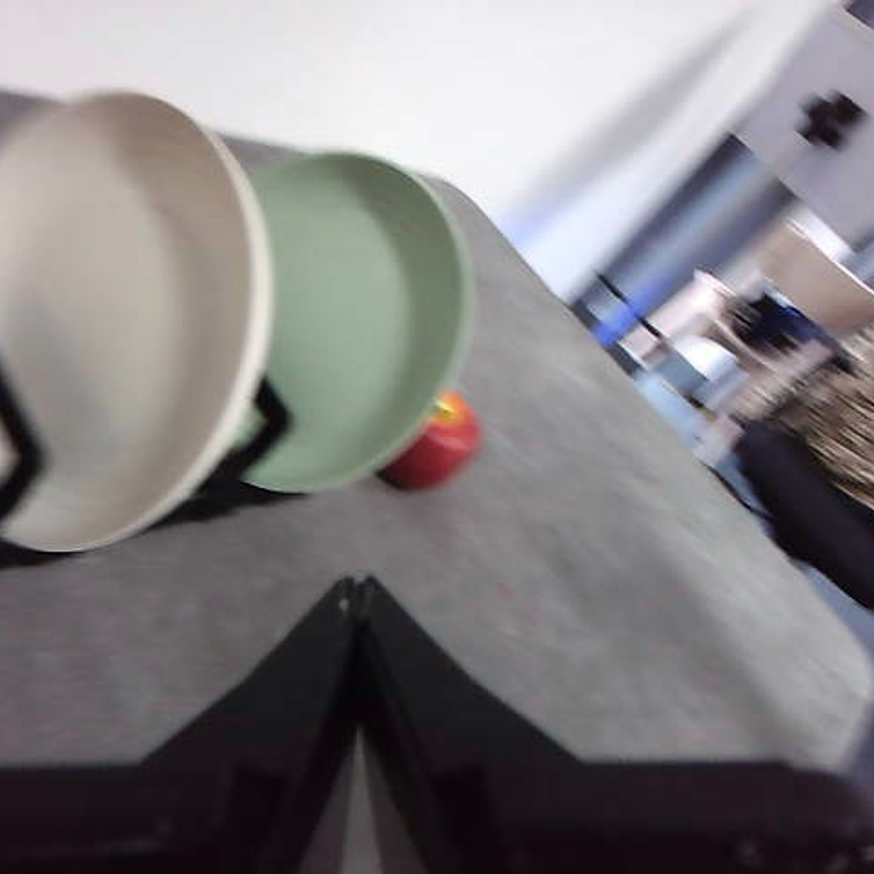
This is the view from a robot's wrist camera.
Side of the yellow plate at (95, 321) with respect to the end effector: left or right?
A. right
B. left
=> B
how far till the fingertips are even with the yellow plate at (95, 321)
A. 0.407 meters
B. 0.276 meters
C. 0.187 meters
D. 0.126 meters
=> B
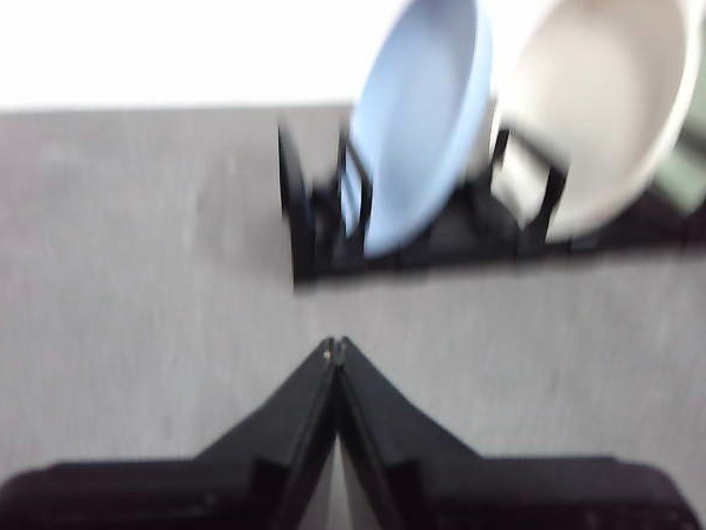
Side of the yellow plate at (602, 97) with respect to the end effector: left or right?
A. left
B. right
=> B
how far till the fingertips are even with the yellow plate at (602, 97)
A. 0.331 meters
B. 0.171 meters
C. 0.089 meters
=> A
